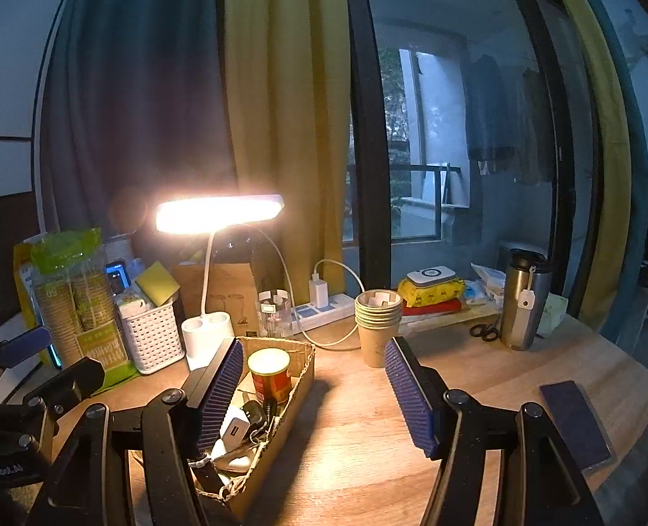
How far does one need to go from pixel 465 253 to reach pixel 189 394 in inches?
99.71

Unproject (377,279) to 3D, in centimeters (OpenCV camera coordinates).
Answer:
(14.6, 4.4, 75.0)

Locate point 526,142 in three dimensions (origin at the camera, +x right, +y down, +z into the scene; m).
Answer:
(1.125, -0.667, 1.137)

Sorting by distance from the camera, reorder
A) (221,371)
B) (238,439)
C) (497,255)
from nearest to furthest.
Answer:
1. (221,371)
2. (238,439)
3. (497,255)

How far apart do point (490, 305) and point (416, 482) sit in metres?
0.45

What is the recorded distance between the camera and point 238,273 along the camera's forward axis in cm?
46.5

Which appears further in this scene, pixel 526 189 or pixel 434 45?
pixel 526 189

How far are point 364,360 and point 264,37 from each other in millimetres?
644

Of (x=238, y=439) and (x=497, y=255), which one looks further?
(x=497, y=255)

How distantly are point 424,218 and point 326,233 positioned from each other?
2091mm

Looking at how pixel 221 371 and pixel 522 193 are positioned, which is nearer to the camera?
pixel 221 371

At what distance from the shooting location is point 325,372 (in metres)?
0.43

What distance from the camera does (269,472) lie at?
244mm

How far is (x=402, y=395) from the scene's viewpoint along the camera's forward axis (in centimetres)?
9.2

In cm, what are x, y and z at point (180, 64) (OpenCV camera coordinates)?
(-31.0, -44.2, 43.9)

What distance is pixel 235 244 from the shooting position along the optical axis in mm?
559

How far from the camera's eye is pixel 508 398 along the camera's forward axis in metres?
0.30

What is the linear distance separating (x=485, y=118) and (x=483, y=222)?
1049 mm

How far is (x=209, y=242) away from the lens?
38.1 centimetres

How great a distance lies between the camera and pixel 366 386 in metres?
0.39

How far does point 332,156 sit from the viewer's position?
0.52 m

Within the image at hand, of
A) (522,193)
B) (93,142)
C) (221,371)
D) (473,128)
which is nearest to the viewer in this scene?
(221,371)

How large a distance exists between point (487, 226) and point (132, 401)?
8.374ft
